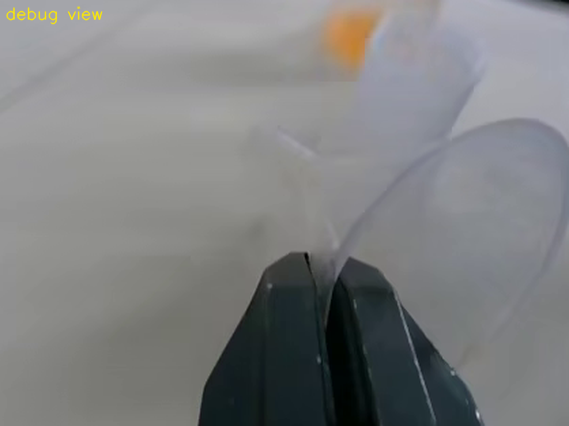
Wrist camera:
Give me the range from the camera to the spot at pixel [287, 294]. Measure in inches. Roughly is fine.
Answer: 3 inches.
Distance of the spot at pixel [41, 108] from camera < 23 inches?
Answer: Yes.
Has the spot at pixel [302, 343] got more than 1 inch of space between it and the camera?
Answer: Yes.
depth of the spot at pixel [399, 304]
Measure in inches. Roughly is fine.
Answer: 3 inches.
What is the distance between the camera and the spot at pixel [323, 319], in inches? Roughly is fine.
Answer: 3 inches.
